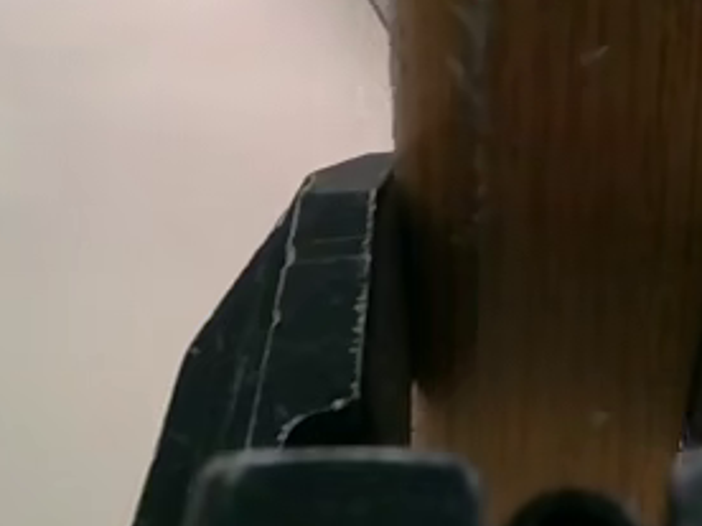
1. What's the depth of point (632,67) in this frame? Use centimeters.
Estimated at 7.6 cm.
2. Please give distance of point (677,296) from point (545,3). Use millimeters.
Roughly 30 mm.
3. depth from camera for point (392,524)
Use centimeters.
Around 6.2 cm.
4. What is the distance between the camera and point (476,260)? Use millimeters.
Depth: 87 mm.
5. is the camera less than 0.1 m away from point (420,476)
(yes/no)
yes
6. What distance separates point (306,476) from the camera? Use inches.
2.6 in, roughly.
